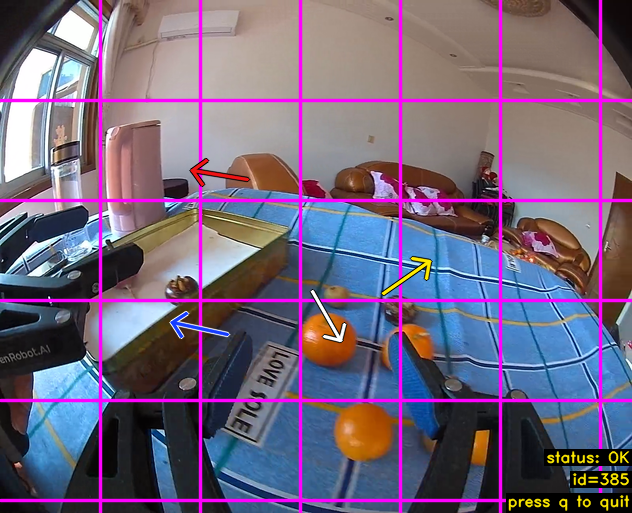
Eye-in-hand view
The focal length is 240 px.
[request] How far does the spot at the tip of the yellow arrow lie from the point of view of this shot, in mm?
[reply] 335 millimetres
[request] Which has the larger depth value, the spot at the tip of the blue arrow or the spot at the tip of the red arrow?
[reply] the spot at the tip of the red arrow
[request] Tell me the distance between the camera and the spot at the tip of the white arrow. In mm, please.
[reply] 186 millimetres
